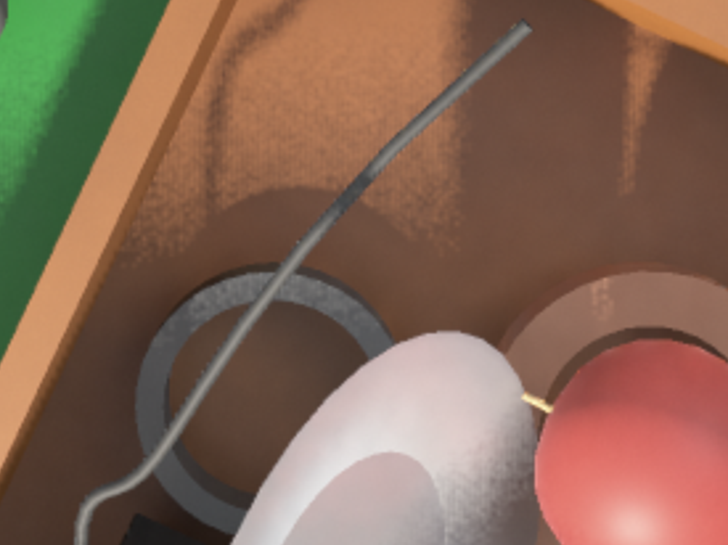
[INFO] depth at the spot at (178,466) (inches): 27.3
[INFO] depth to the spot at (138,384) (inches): 27.1
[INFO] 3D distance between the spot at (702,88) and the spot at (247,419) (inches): 7.9
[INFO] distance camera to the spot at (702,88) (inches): 27.6
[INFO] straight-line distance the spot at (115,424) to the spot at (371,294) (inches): 4.1
